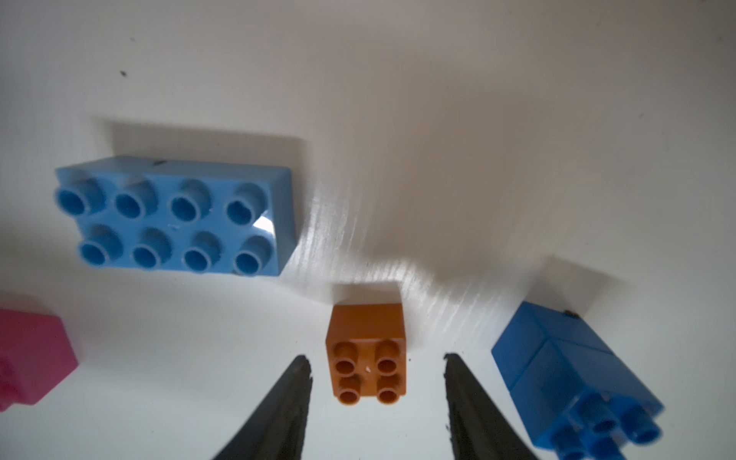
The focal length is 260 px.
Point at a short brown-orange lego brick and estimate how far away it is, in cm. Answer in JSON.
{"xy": [367, 354], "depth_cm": 10.3}
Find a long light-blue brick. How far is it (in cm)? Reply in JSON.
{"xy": [175, 219], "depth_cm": 8.0}
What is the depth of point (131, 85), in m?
0.083
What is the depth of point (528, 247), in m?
0.109
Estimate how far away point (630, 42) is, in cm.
8.2
